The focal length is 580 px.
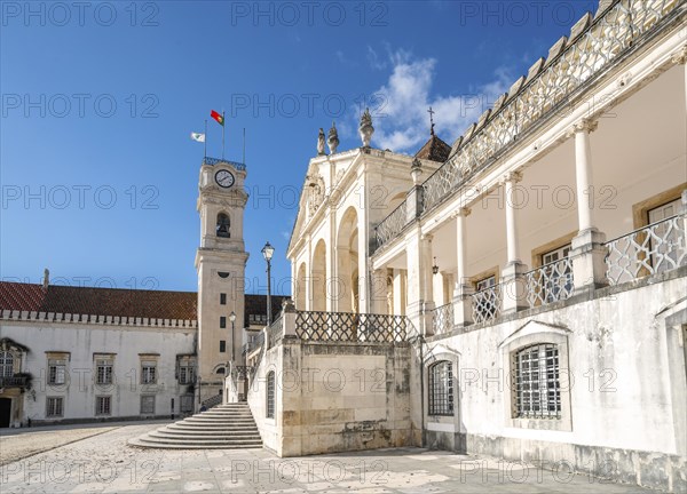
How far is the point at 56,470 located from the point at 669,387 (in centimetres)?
1095

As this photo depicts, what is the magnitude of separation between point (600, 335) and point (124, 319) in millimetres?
36683

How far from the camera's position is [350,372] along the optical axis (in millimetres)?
13445

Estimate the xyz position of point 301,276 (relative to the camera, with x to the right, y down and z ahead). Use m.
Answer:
(-1.96, 1.37, 27.00)

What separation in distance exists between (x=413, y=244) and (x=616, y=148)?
5822mm

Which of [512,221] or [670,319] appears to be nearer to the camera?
[670,319]

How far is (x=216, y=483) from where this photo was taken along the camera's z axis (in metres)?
9.03

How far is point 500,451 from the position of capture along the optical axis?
10375 millimetres

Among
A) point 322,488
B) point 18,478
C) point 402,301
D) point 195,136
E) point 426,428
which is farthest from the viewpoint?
point 195,136

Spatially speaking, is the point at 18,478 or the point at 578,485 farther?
the point at 18,478

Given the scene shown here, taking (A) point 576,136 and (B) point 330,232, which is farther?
(B) point 330,232

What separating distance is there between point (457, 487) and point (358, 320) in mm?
7047

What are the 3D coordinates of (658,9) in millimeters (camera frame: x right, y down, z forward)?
(4191, -3157, 7645)

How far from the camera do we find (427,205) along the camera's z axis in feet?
48.4

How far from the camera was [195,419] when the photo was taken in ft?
56.8

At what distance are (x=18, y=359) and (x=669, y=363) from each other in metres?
38.4

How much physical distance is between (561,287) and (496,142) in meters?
3.67

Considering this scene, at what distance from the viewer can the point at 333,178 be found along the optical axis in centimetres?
2189

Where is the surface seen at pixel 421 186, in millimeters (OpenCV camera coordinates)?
(2073, -1588, 15203)

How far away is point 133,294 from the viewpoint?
4322cm

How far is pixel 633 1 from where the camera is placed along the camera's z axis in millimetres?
8055

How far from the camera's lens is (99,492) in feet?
27.6

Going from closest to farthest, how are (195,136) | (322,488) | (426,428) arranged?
(322,488)
(426,428)
(195,136)
